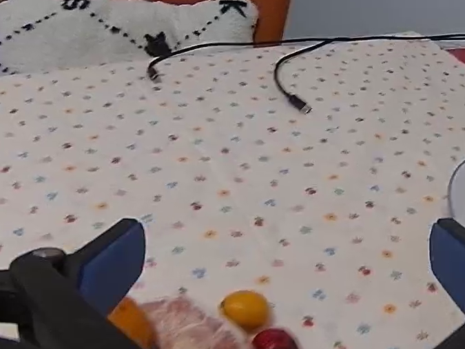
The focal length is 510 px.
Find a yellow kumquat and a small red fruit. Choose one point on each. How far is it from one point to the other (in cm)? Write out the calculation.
Yellow kumquat: pixel (247, 307), depth: about 25.4 cm
Small red fruit: pixel (276, 345), depth: about 23.7 cm
Gap in the image plane: about 2.1 cm
Depth gap = 25.4 - 23.7 = 1.7 cm
Total distance = sqrt(gap in the image plane^2 + depth gap^2) = sqrt(2.1^2 + 1.7^2) = 2.7 cm
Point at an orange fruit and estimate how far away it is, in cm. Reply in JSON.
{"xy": [133, 320], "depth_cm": 22.5}
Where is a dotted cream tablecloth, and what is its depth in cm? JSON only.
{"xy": [20, 141], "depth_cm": 37.6}
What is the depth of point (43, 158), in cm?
36.2
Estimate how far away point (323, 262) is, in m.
0.32
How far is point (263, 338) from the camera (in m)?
0.24
